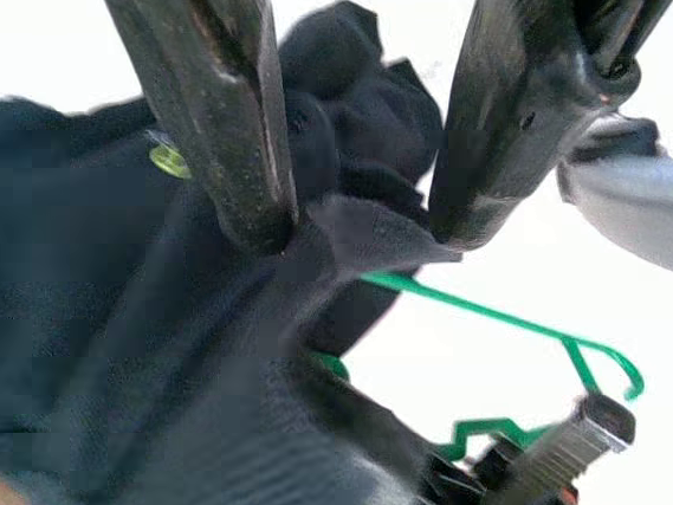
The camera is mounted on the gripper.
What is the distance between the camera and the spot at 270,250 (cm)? 9.1 centimetres or so.
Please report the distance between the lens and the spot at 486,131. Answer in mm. About 68 millimetres from the camera.
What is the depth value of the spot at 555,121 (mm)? The camera is 62 millimetres from the spot at 555,121.
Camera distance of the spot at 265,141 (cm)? Around 6.7 centimetres.
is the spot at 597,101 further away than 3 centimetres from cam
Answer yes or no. Yes
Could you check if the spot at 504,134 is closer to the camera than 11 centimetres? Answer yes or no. Yes
